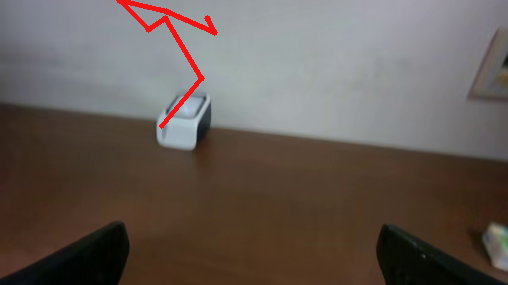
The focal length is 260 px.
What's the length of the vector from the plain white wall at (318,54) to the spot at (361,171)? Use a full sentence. distance from the plain white wall at (318,54) to the spot at (361,171) is roughly 25.9cm
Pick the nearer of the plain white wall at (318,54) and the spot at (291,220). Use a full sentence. Of the spot at (291,220) and the plain white wall at (318,54), the one nearer the lens is the spot at (291,220).
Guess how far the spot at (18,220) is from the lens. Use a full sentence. The range from the camera to the spot at (18,220) is 34.3cm.
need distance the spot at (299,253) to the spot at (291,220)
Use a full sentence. The direct distance between the spot at (299,253) and the spot at (291,220) works out to 5.8cm.
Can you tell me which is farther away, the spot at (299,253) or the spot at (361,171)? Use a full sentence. Comparing how far the spot at (299,253) and the spot at (361,171) are from the camera, the farther is the spot at (361,171).
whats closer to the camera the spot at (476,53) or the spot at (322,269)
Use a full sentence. Measured from the camera, the closer of the spot at (476,53) and the spot at (322,269) is the spot at (322,269).
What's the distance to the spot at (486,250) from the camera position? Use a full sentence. The estimated depth of the spot at (486,250) from the camera is 33.4cm.
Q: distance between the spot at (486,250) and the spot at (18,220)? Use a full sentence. The vector from the spot at (486,250) to the spot at (18,220) has a length of 62.1cm.
